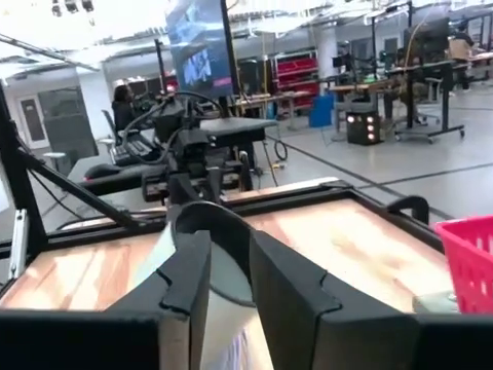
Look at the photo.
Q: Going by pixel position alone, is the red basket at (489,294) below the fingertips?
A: Yes.
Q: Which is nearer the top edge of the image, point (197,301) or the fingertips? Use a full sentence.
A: The fingertips are closer to the top edge than point (197,301).
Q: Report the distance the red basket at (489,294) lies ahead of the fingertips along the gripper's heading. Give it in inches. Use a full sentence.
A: Projected onto the approach axis, the distance from the fingertips to the red basket at (489,294) comes to 1.6 inches.
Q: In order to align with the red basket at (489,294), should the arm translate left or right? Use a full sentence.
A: Horizontally, the red basket at (489,294) is offset from the gripper to the right.
